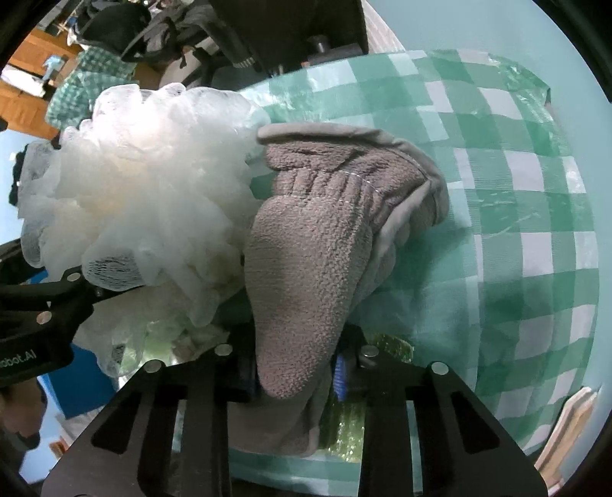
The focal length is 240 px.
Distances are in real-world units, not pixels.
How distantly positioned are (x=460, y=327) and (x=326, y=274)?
140 millimetres

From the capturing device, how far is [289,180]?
0.281 ft

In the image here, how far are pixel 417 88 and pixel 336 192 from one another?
0.549 ft

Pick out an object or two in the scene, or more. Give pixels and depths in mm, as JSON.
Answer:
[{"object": "grey fleece mitten", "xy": [306, 275], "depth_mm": 76}]

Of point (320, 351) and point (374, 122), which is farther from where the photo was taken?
point (374, 122)

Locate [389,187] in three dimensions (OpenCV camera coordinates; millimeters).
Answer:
(35, -23, 81)

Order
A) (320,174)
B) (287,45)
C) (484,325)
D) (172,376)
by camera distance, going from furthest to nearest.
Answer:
(287,45)
(484,325)
(320,174)
(172,376)

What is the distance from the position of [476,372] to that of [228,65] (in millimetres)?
1570

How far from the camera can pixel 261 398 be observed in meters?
0.072

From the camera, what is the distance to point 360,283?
3.46 inches

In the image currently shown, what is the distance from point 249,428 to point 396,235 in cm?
9.9

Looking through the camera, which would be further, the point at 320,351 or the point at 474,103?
the point at 474,103

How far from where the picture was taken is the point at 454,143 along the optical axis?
5.62 inches

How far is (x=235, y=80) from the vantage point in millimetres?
1055

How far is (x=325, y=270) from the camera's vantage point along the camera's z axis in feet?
0.245

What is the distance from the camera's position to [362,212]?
80 mm

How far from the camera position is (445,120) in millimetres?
144

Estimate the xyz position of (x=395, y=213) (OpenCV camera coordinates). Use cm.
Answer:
(3.8, -1.4, 8.5)
